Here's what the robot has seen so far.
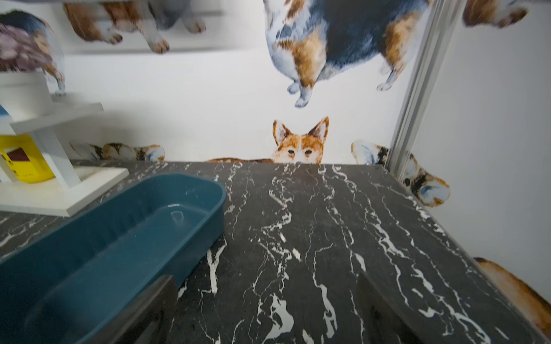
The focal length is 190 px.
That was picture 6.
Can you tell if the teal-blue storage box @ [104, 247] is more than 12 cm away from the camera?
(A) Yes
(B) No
A

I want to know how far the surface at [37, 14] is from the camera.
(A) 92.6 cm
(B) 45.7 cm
B

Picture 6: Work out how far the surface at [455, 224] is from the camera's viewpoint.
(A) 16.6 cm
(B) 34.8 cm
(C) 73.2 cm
B

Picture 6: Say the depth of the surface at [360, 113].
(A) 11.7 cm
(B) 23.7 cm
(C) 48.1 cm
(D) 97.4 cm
C

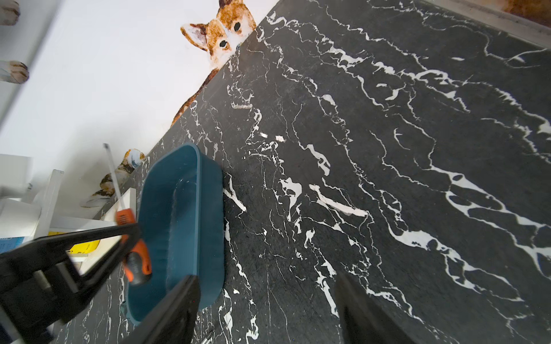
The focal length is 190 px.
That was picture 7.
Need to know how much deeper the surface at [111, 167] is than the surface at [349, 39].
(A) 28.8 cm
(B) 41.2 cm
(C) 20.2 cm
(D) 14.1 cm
A

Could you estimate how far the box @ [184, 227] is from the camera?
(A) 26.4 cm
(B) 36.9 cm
B

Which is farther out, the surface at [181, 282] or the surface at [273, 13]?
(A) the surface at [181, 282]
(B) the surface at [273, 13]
B

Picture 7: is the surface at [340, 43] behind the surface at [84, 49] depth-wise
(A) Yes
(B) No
B

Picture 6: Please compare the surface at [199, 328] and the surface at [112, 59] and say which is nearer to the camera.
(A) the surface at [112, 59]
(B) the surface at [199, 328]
B

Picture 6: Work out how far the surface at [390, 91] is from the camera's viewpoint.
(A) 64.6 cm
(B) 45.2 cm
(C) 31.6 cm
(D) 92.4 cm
B

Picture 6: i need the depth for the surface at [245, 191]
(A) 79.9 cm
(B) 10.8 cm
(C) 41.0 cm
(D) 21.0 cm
C

